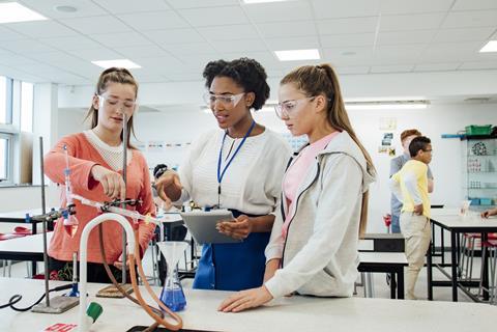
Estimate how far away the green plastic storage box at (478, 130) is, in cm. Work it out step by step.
Edges: (464, 130), (492, 129)
Actual size: about 41.0 cm
Apparent size = sqrt((492 - 464)^2 + (130 - 129)^2) = 28 px
Focal length: about 430 px
Depth = focal length * actual size / apparent size = 430 * 41.0 / 28 = 629.6 cm
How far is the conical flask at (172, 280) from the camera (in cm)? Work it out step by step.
Edges: (173, 241), (173, 311)
Actual size: about 18.7 cm
Apparent size = 311 - 241 = 70 px
Depth = focal length * actual size / apparent size = 430 * 18.7 / 70 = 114.9 cm
